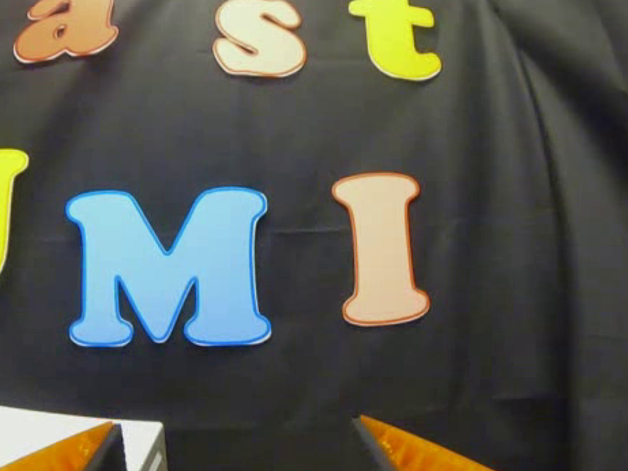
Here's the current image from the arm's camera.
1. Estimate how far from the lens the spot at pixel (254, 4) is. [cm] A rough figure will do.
79
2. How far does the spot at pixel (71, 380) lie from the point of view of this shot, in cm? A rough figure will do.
61
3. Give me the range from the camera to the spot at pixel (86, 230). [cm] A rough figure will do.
65
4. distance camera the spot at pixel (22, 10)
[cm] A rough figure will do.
66
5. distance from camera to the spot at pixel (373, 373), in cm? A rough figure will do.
73
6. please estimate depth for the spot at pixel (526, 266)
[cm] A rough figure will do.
73
